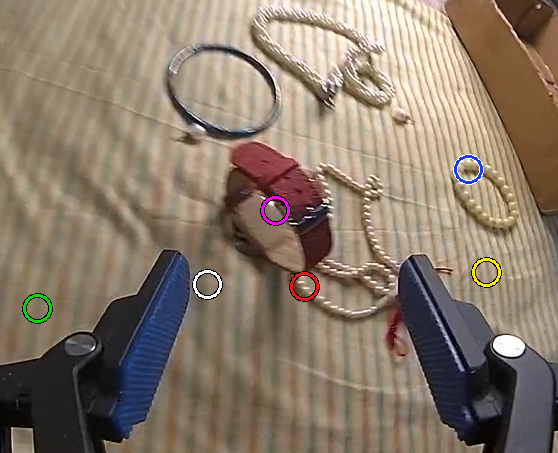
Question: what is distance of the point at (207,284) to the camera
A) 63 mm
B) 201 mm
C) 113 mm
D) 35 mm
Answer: B

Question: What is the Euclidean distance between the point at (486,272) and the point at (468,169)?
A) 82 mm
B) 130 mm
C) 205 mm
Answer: A

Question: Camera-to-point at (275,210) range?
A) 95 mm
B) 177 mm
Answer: B

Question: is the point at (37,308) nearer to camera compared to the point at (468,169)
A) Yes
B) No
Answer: A

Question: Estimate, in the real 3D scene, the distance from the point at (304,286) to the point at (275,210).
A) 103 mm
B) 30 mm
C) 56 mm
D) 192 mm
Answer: C

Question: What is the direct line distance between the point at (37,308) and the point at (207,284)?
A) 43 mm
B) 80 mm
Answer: B

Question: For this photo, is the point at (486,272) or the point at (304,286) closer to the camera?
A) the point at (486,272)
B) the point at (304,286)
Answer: B

